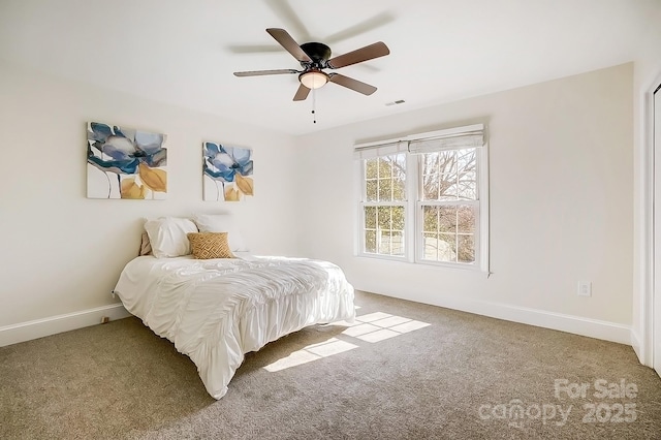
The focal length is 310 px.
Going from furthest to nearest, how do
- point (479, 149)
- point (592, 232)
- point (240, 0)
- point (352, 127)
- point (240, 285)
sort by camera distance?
point (352, 127) > point (479, 149) > point (592, 232) > point (240, 285) > point (240, 0)

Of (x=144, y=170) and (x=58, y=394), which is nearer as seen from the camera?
(x=58, y=394)

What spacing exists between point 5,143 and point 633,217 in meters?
5.40

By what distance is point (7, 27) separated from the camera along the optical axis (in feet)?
7.24

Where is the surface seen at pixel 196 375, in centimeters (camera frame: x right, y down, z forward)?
(-94, 110, 222)

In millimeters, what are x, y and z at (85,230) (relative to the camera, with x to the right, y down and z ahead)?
(-2460, 109, 3158)

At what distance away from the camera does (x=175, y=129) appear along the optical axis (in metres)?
3.80

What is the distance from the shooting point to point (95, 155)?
3.19m

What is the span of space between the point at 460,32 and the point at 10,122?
3770mm

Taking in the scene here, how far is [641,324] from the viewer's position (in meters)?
2.34

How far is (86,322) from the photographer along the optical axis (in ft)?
10.4

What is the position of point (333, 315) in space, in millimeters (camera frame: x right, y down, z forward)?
(24, 890, 2934)

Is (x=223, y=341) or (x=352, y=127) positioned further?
(x=352, y=127)

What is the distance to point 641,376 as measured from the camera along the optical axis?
2.15 meters

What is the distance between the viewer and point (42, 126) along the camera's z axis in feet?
9.53

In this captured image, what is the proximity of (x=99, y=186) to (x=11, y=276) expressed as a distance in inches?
41.2

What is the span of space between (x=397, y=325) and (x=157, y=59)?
324 cm

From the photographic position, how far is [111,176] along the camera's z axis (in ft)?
10.8

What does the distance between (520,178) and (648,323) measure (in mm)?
1546

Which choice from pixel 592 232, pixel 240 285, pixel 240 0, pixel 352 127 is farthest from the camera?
pixel 352 127

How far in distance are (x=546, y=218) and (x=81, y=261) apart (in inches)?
182

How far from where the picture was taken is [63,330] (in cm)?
304

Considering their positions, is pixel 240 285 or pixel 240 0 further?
pixel 240 285
